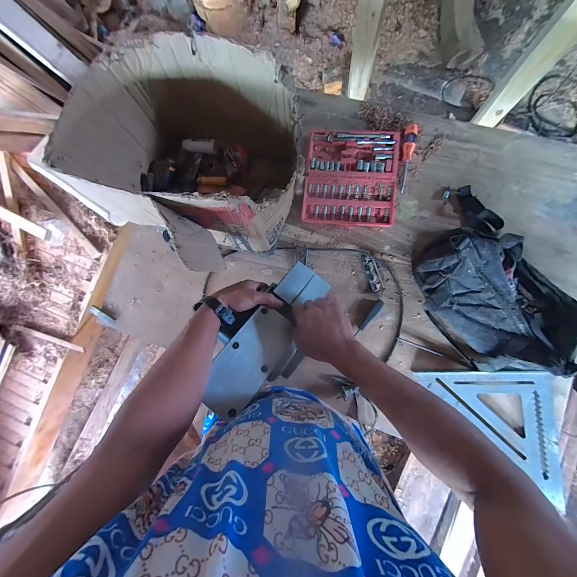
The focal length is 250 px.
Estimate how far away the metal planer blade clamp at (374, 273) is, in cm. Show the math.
Opposite edges: (366, 254), (378, 293)
True span ≈ 10.4 cm
Span in pixels = √((378 − 366)² + (293 − 254)²) = 41 px
Distance = focal length × true span / span in pixels = 250 × 10.4 / 41 = 63.4 cm
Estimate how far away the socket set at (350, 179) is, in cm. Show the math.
Opposite edges: (304, 178), (397, 178)
True span ≈ 25.1 cm
Span in pixels = 397 − 304 = 93 px
Distance = focal length × true span / span in pixels = 250 × 25.1 / 93 = 67.5 cm
